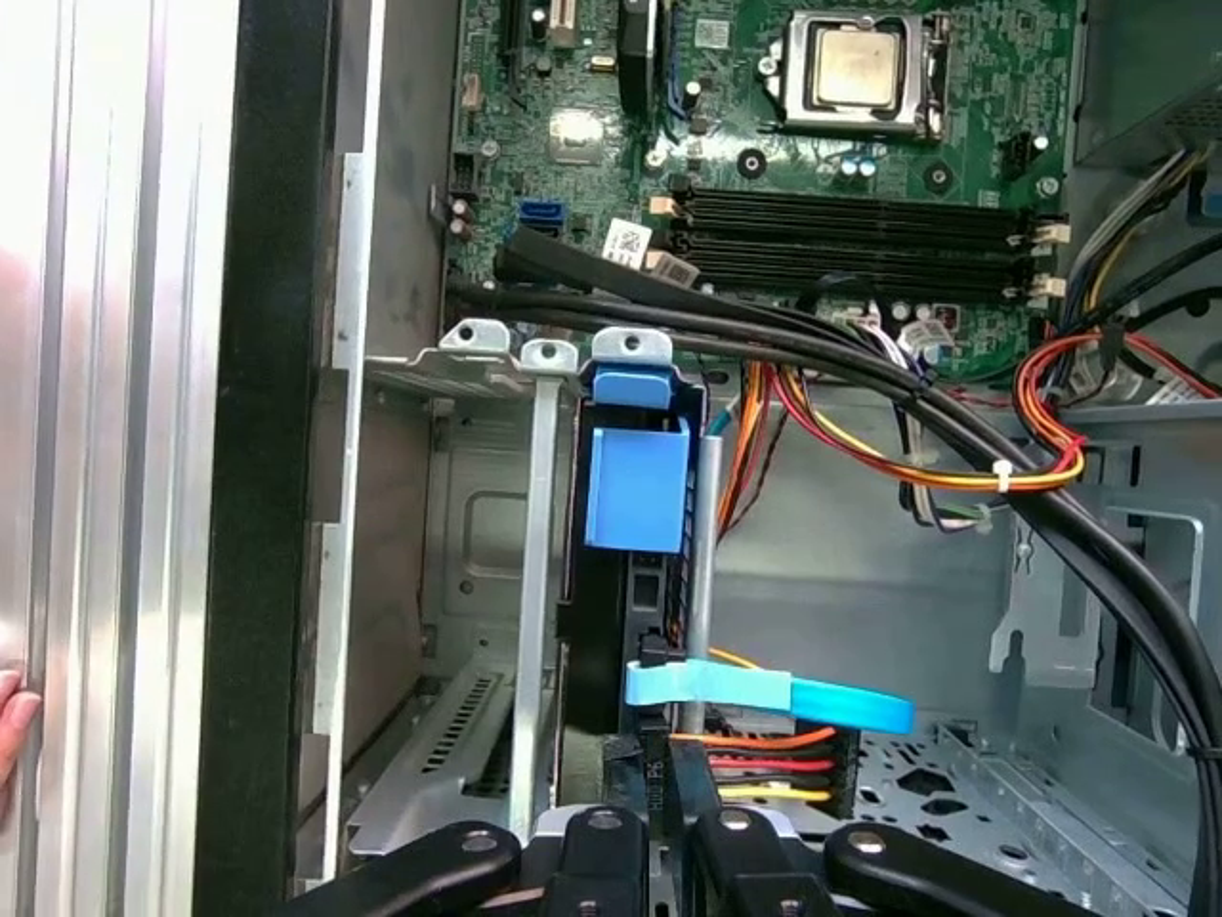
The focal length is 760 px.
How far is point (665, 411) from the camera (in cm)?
17.2
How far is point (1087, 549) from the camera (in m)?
0.218
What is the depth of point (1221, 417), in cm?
21.4
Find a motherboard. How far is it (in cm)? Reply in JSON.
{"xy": [778, 151], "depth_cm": 30.1}
